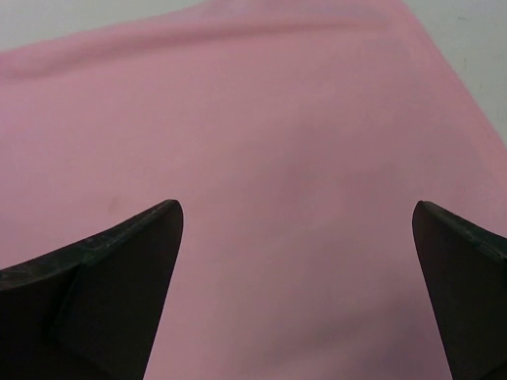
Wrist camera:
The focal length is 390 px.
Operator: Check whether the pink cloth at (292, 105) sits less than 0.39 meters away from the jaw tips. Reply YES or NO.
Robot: YES
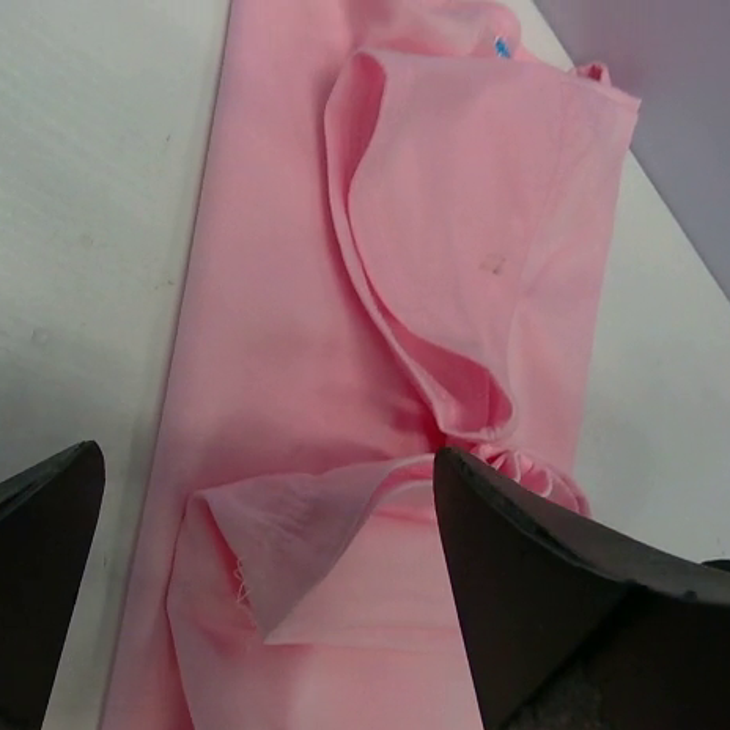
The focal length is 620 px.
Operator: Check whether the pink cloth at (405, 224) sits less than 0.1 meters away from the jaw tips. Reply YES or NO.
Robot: NO
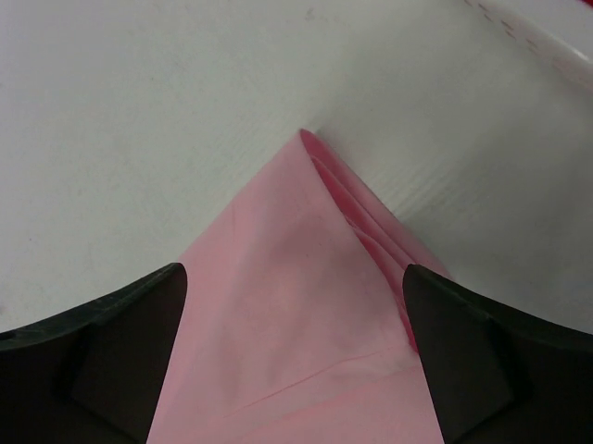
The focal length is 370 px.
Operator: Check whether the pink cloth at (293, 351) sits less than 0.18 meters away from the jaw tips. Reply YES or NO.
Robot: YES
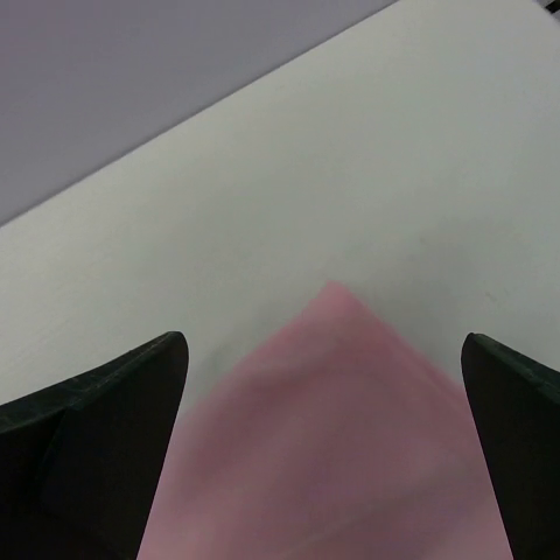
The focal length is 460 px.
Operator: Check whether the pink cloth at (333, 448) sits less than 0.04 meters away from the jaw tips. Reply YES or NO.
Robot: NO
